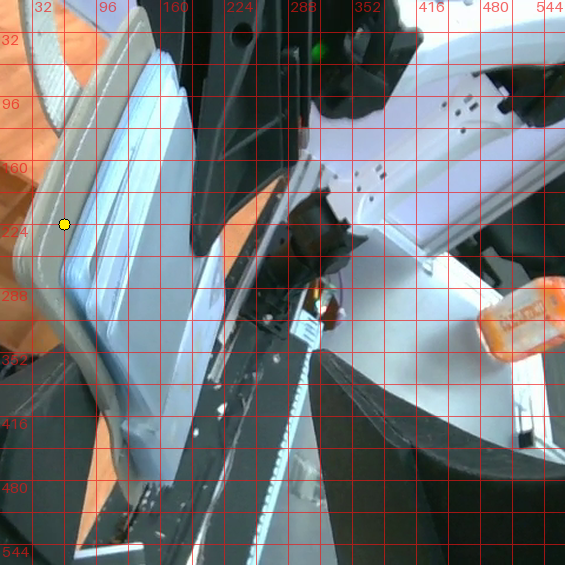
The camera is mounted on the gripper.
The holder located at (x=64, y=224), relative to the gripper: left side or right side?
Left, I think.
